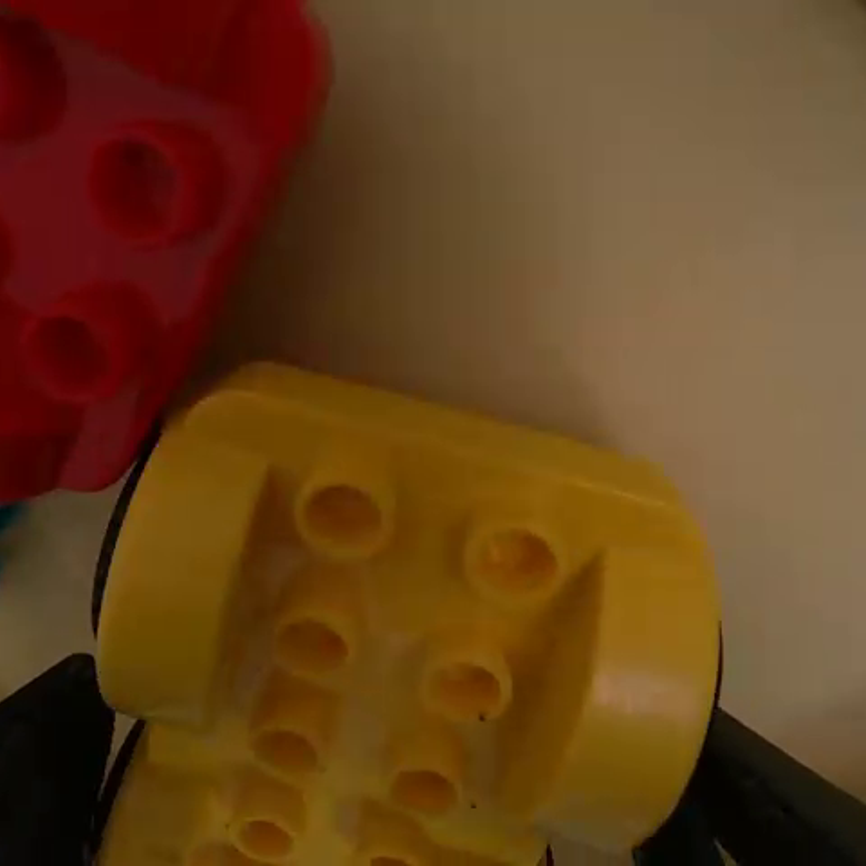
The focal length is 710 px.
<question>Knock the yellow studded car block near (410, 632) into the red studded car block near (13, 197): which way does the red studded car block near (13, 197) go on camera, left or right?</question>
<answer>left</answer>
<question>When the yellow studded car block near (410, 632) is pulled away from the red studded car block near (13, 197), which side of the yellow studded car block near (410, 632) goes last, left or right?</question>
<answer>left</answer>
